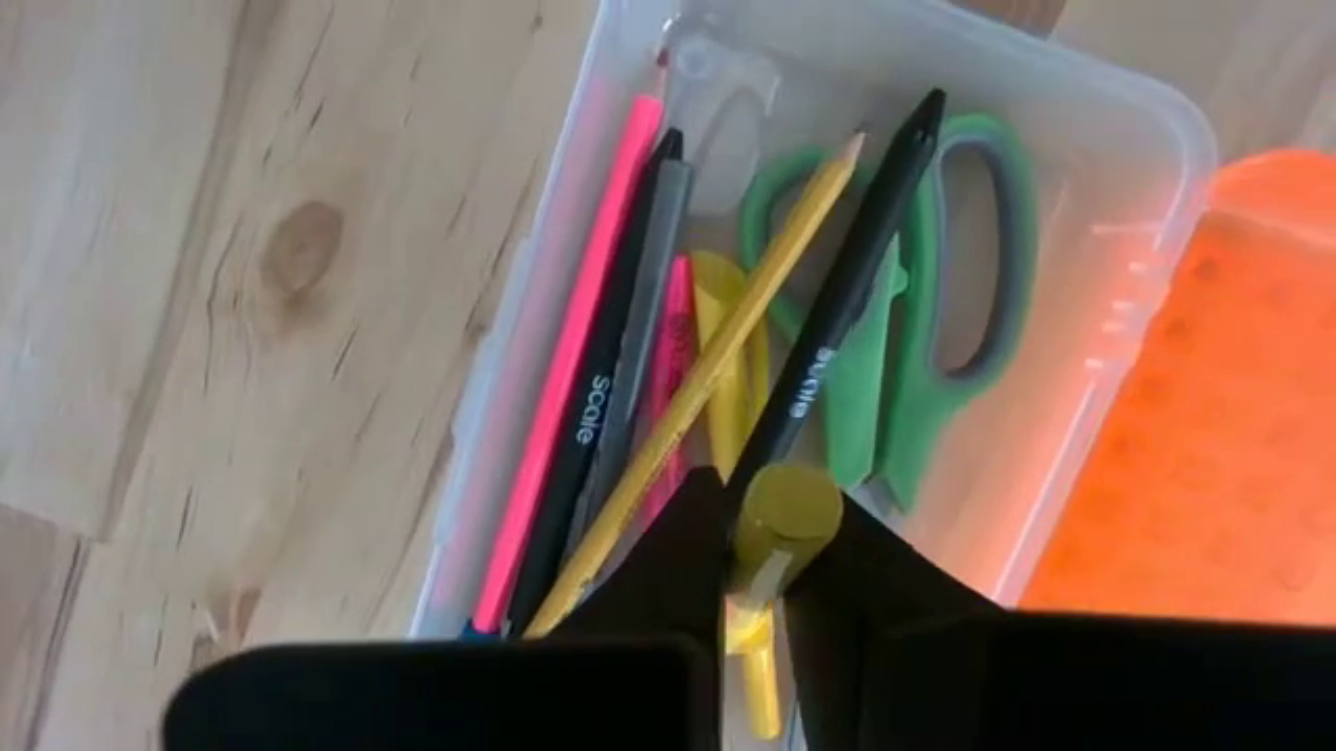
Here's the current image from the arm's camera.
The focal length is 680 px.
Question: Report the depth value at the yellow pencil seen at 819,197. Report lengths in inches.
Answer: ~6.3in

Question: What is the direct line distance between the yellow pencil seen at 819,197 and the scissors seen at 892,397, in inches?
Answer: ~2.1in

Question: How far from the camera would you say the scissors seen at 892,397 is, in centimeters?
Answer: ~17.3cm

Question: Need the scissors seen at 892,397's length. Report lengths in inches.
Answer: ~3.6in

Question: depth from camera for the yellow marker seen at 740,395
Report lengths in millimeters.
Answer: ~170mm

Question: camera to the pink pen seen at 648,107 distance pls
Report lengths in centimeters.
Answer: ~16.4cm

